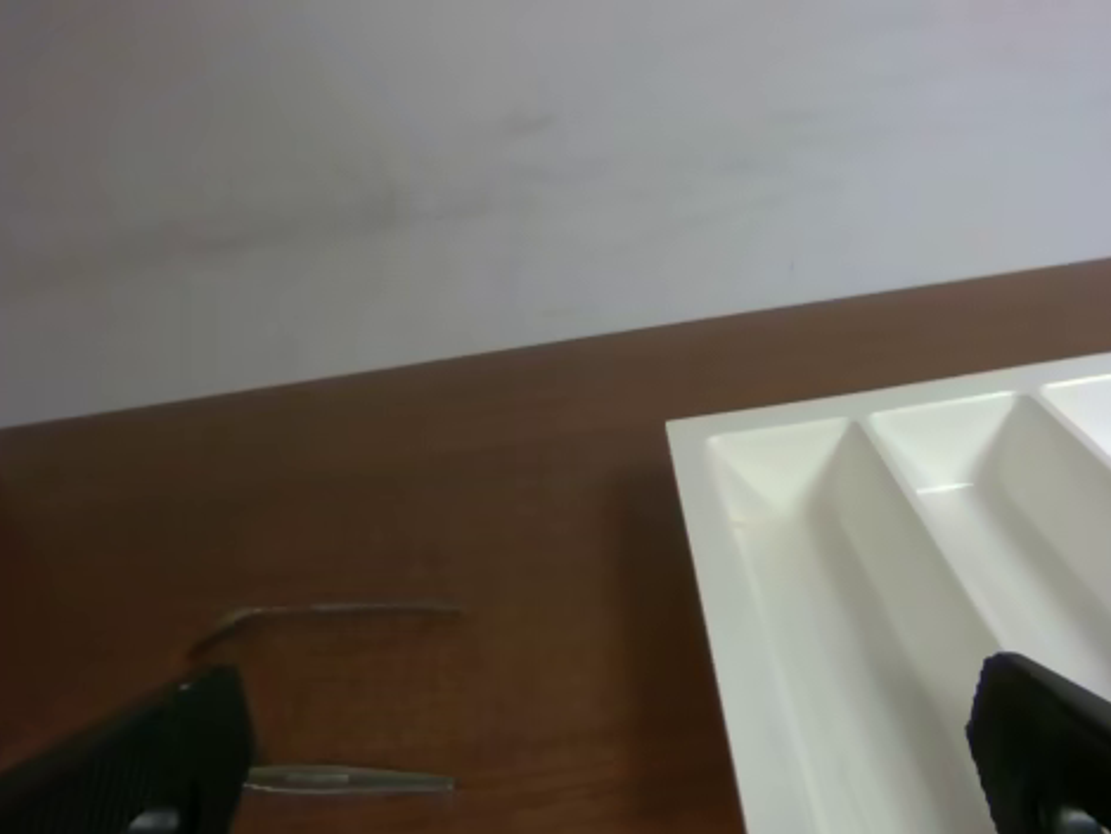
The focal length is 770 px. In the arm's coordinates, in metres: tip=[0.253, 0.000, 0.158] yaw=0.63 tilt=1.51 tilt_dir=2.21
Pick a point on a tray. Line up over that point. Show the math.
Tray: at (993, 546)
Spot straight below the gripper: below the picture
Offset right in the picture ≈ 0.156 m
Offset up in the picture ≈ 0.224 m
Picture right, in the arm's axes = (cos(yaw), sin(yaw)) = (cos(0.63), sin(0.63)) = (0.808, 0.589)
Picture up, in the arm's axes = (-sin(yaw), cos(yaw)) = (-0.589, 0.808)
Move = offset right × picture right + offset up × picture up = 0.156 × (0.808, 0.589) + 0.224 × (-0.589, 0.808) = (-0.006, 0.273) m
New position = tip + move = (0.253, 0.000) + (-0.006, 0.273) = (0.247, 0.273) m
Length of the move = √((-0.006)² + 0.273²) = 0.273 m
Already lined up (within 0.02 m)? 0.273 ≥ 0.02, so no
